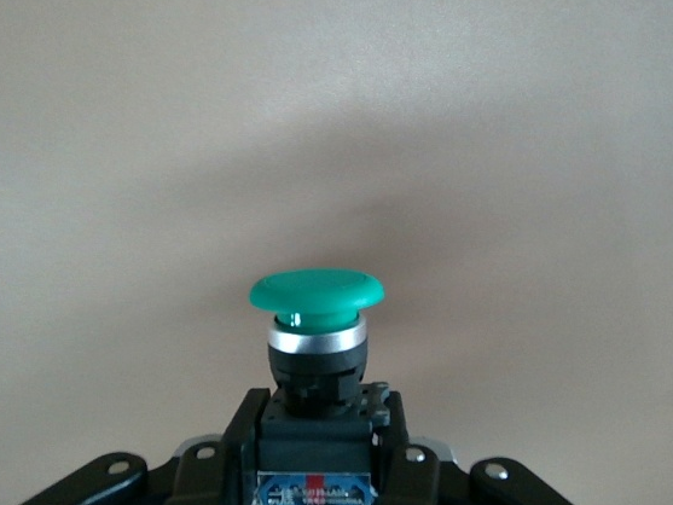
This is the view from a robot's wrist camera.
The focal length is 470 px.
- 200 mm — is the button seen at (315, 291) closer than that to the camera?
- yes
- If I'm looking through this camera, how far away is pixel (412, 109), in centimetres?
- It's roughly 28 cm from the lens.
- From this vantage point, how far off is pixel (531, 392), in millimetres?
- I'd say 326 mm.
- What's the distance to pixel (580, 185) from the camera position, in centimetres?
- The depth is 28 cm.
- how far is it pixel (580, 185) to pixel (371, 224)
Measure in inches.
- I get 5 in.
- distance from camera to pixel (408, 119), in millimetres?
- It's 277 mm away.
